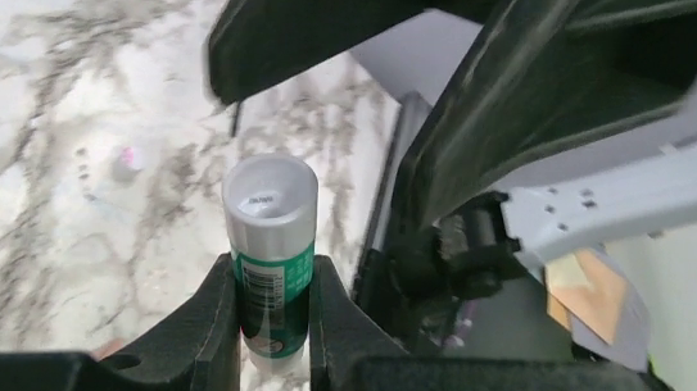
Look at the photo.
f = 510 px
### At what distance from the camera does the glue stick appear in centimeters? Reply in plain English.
The glue stick has a depth from the camera of 10.3 centimeters.

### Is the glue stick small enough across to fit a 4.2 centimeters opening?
yes

